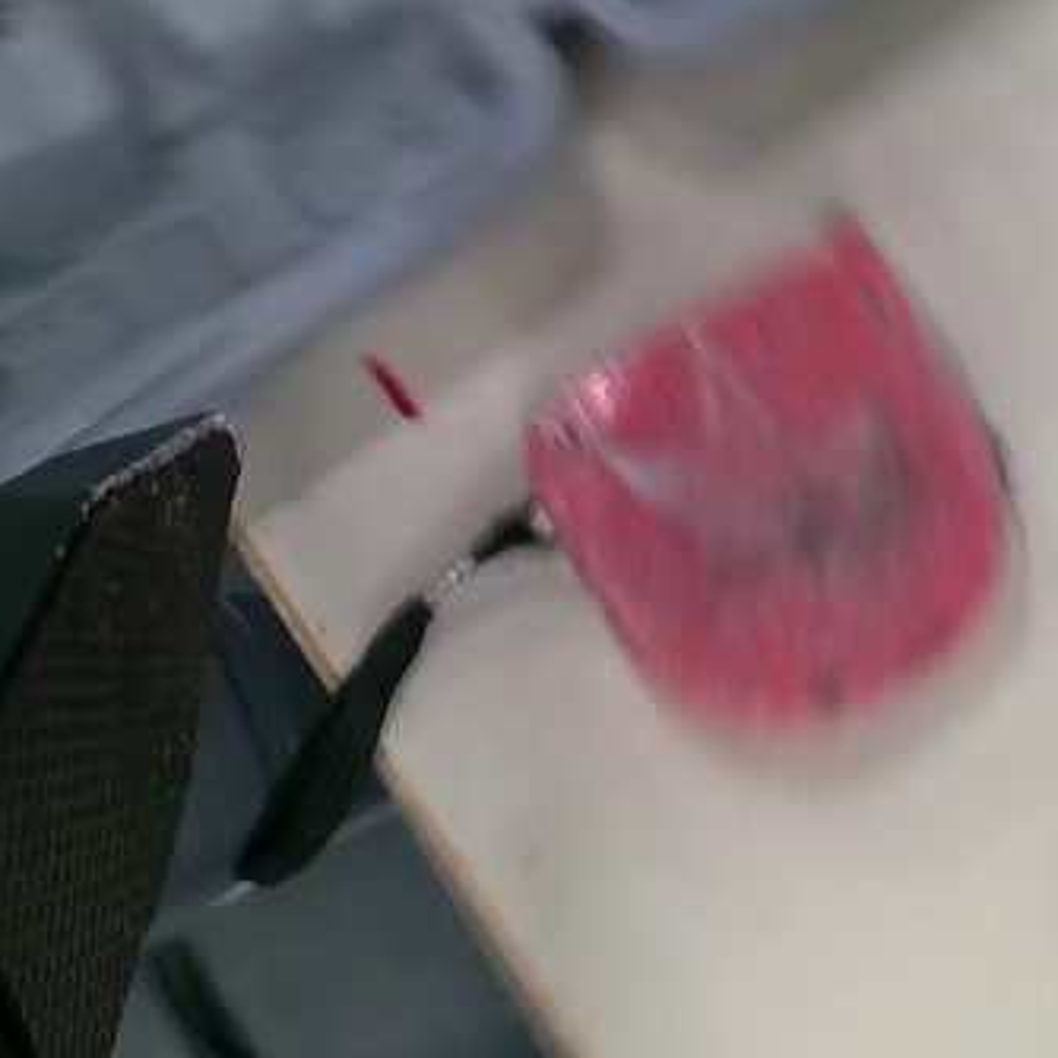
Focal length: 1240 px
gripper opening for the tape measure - 0.06 m
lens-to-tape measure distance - 0.16 m
